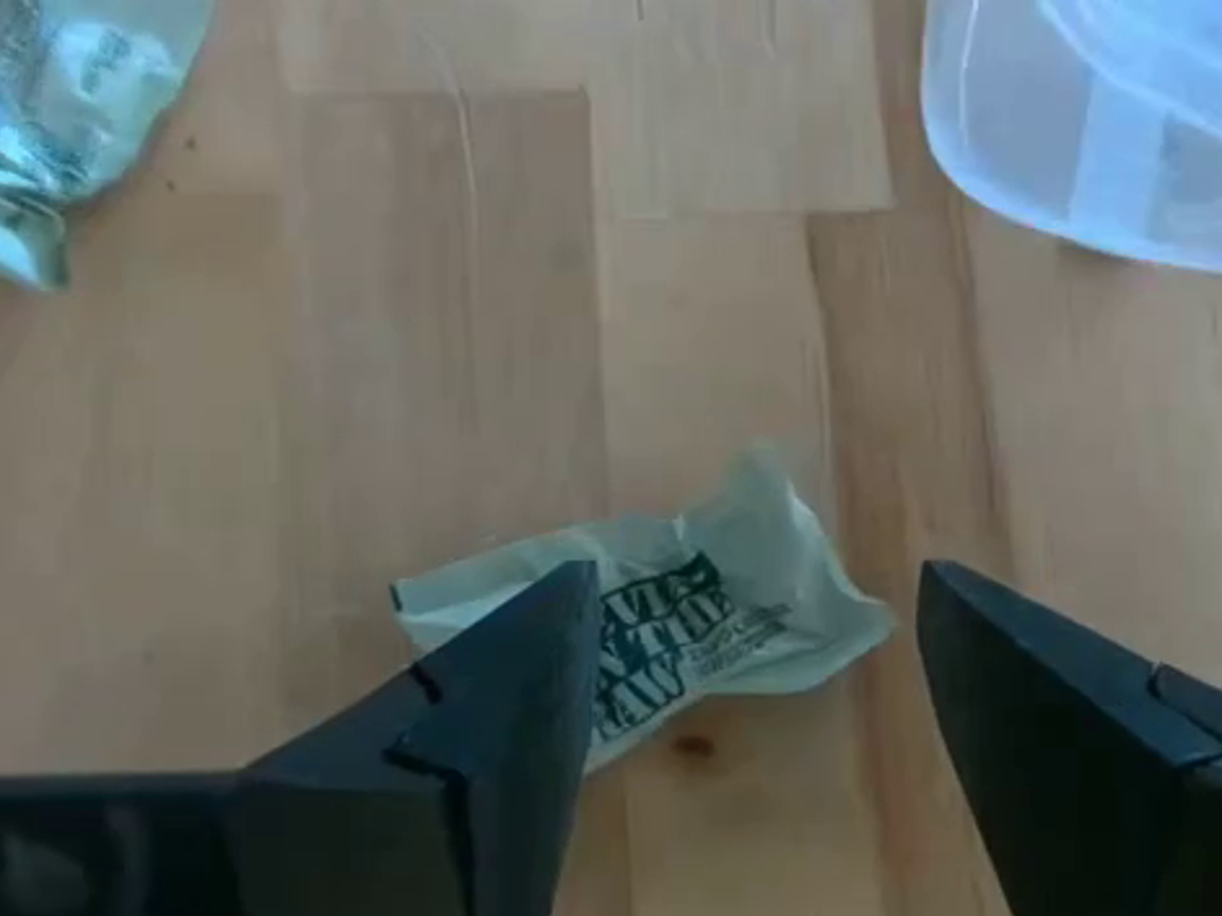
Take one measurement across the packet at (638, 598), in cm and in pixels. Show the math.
Physical span: about 2.7 cm
Opposite edges: (610, 521), (679, 711)
Span in pixels = sqrt((679 - 610)^2 + (711 - 521)^2) = 202 px
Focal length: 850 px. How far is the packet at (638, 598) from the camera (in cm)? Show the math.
Depth = focal length * physical span / span in pixels = 850 * 2.7 / 202 = 11.4 cm
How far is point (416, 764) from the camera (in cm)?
5.9
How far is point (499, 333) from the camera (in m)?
0.118
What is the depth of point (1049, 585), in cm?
11.9
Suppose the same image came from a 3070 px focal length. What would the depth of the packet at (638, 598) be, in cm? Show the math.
Depth = focal length * physical span / span in pixels = 3070 * 2.7 / 202 = 41.0 cm
